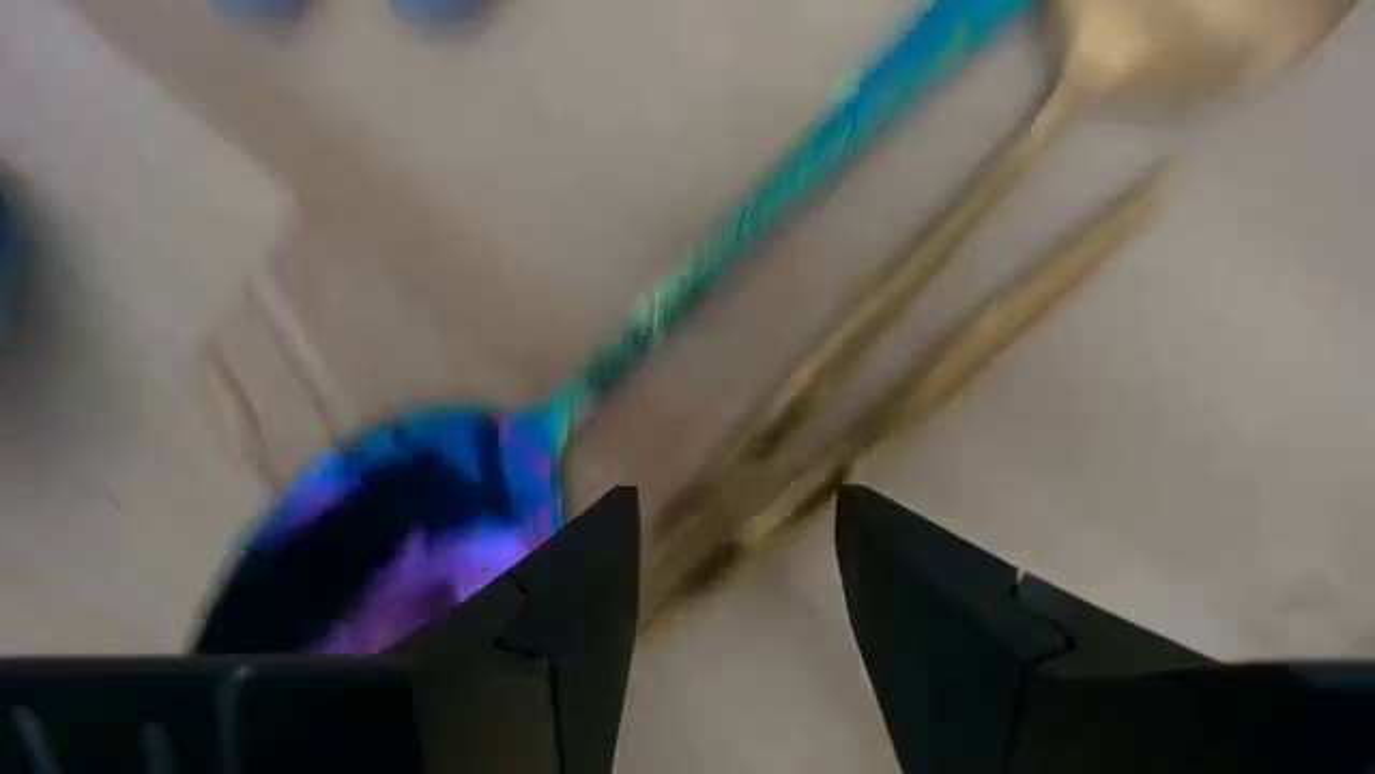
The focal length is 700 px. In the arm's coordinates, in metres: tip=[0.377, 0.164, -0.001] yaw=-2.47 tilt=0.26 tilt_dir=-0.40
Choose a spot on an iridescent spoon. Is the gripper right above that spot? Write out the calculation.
Iridescent spoon: at (409, 527)
Spot straight below the gripper: (752, 490)
Offset right in the image: about -0.056 m
Offset up in the image: about -0.005 m
Image right, in the arm's axes = (cos(yaw), sin(yaw)) = (cos(-2.47), sin(-2.47)) = (-0.783, -0.622)
Image up, in the arm's axes = (-sin(yaw), cos(yaw)) = (0.622, -0.783)
Move = offset right * image right + offset up * image up = -0.056 * (-0.783, -0.622) + (-0.005) * (0.622, -0.783) = (0.041, 0.039) m
Goal = tip + move = (0.377, 0.164) + (0.041, 0.039) = (0.418, 0.203) m
Distance to move = sqrt(0.041^2 + 0.039^2) = 0.057 m
Lined up (within 0.02 m)? 0.057 >= 0.02, so no
